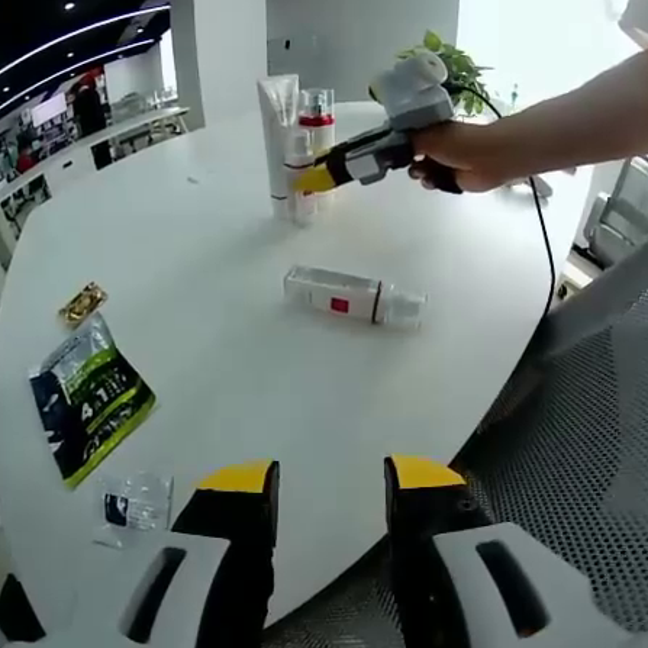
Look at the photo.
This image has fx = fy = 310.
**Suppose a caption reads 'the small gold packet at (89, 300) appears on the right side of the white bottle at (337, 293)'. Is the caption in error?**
yes

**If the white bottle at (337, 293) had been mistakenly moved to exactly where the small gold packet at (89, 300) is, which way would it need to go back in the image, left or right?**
right

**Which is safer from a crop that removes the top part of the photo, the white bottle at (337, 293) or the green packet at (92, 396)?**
the green packet

